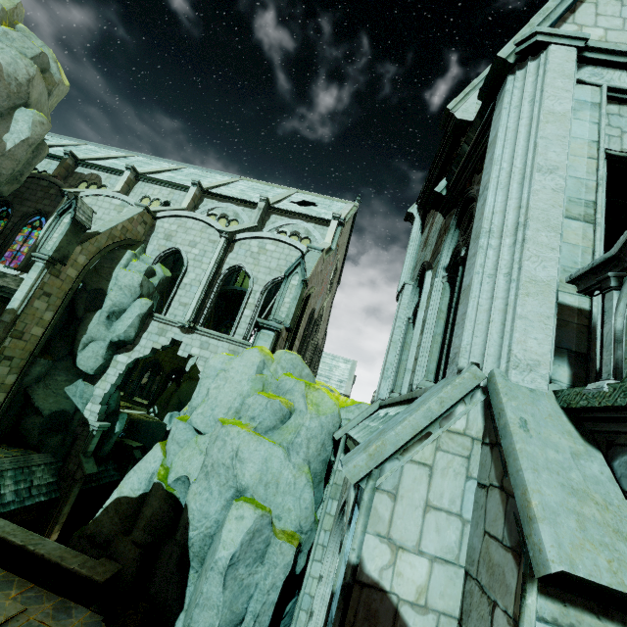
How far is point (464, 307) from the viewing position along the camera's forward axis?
13.1ft

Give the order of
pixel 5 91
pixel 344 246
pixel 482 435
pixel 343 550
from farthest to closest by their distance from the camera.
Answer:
pixel 344 246, pixel 5 91, pixel 343 550, pixel 482 435

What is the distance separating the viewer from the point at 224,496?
873 centimetres

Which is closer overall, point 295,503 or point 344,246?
point 295,503

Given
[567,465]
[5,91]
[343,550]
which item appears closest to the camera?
[567,465]

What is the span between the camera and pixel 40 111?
20.8 meters

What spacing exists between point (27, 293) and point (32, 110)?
43.4 feet

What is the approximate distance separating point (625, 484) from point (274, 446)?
8.22m

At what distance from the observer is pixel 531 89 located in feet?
15.3

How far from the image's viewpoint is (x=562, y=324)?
354 centimetres

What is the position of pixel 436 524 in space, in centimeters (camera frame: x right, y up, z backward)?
(120, -205, -305)

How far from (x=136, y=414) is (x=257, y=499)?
21.8 m

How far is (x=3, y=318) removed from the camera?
14156 millimetres

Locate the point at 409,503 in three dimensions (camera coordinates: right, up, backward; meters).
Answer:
(0.95, -1.89, -3.12)

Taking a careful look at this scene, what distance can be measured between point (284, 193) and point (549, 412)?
2900cm

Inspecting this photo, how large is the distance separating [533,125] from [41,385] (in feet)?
70.3

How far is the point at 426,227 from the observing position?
1223 centimetres

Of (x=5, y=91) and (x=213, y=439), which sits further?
(x=5, y=91)

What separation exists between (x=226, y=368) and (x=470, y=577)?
34.4 feet

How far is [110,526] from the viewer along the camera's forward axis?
10258 millimetres

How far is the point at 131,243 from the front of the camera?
64.7 ft

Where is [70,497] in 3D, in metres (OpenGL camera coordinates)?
(-12.35, -9.32, -15.90)

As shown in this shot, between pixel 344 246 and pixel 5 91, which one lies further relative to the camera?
pixel 344 246
